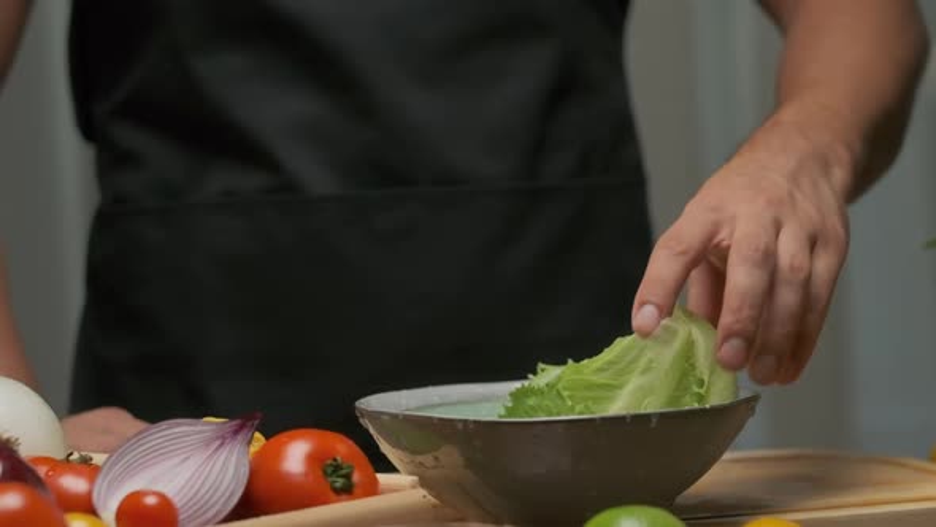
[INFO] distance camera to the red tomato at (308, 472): 145 centimeters
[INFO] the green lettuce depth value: 143 centimeters
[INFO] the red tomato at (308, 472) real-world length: 7 centimeters
